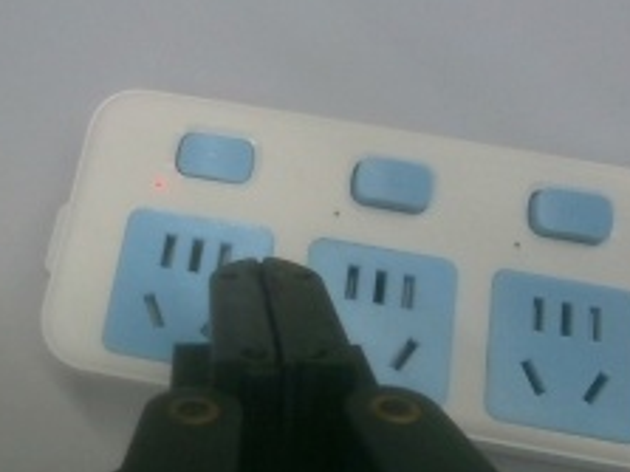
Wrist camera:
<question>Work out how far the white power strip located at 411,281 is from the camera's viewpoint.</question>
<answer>14.5 cm</answer>
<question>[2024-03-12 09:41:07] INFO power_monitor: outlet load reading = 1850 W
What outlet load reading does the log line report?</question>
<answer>The log line reports an outlet load of 1850 W.</answer>
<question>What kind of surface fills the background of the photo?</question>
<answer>A plain grey surface</answer>
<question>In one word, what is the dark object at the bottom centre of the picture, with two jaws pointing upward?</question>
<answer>Gripper</answer>
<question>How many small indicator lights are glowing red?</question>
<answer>Just one</answer>
